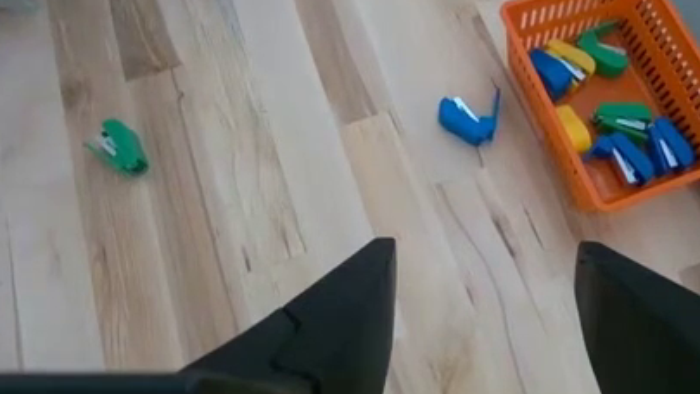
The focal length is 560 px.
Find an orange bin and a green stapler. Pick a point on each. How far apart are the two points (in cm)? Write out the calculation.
Orange bin: pixel (693, 113), depth ≈ 37.7 cm
Green stapler: pixel (121, 149), depth ≈ 36.3 cm
Difference across the image ≈ 37.9 cm
Depth difference = 37.7 − 36.3 = 1.4 cm
Total distance = √(difference across the image² + depth difference²) = √(37.9² + 1.4²) = 37.9 cm
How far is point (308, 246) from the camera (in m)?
0.36
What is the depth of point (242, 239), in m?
0.36
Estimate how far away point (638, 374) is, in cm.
8.0
